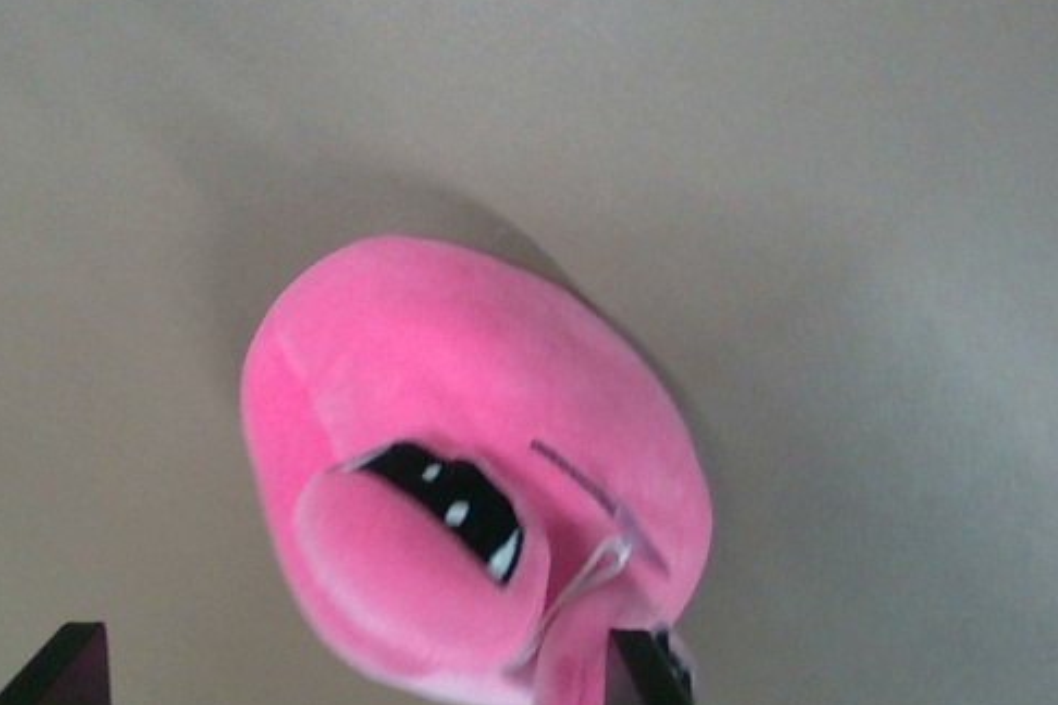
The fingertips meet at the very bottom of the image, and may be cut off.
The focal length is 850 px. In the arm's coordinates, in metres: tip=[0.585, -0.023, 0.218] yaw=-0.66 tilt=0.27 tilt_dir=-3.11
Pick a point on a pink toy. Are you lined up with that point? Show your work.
Pink toy: pixel (484, 492)
Going straight down, the gripper lands at: (377, 637)
Gap right in the image ≈ 0.018 m
Gap up in the image ≈ 0.021 m
Image right, in the arm's axes = (cos(yaw), sin(yaw)) = (cos(-0.66), sin(-0.66)) = (0.790, -0.613)
Image up, in the arm's axes = (-sin(yaw), cos(yaw)) = (0.613, 0.790)
Move = gap right * image right + gap up * image up = 0.018 * (0.790, -0.613) + 0.021 * (0.613, 0.790) = (0.027, 0.006) m
Goal = tip + move = (0.585, -0.023) + (0.027, 0.006) = (0.612, -0.017) m
Length of the move = sqrt(0.027^2 + 0.006^2) = 0.028 m
Lined up (within 0.02 m)? 0.028 >= 0.02, so no
